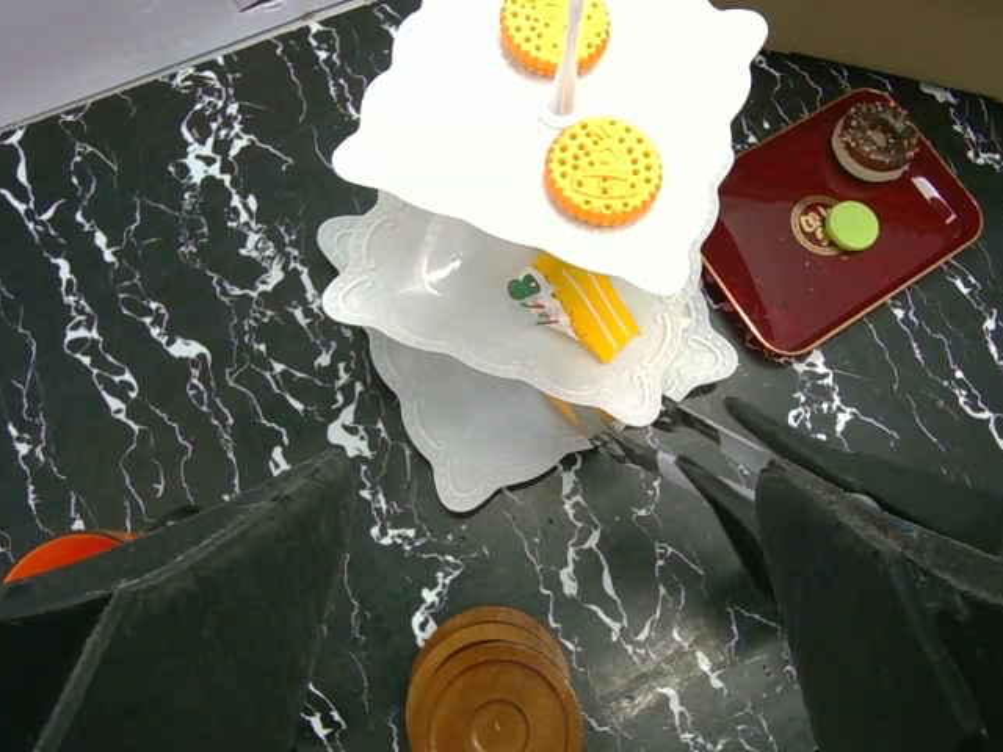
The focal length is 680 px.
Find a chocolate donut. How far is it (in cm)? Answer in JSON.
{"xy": [876, 137], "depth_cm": 57.2}
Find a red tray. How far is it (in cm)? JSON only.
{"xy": [803, 289], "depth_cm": 55.7}
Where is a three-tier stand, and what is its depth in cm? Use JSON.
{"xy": [461, 124], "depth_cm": 27.3}
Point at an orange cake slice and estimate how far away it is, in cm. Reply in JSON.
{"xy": [605, 325], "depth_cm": 38.2}
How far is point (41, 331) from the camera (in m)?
0.50
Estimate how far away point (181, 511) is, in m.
0.47
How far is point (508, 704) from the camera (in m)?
0.43
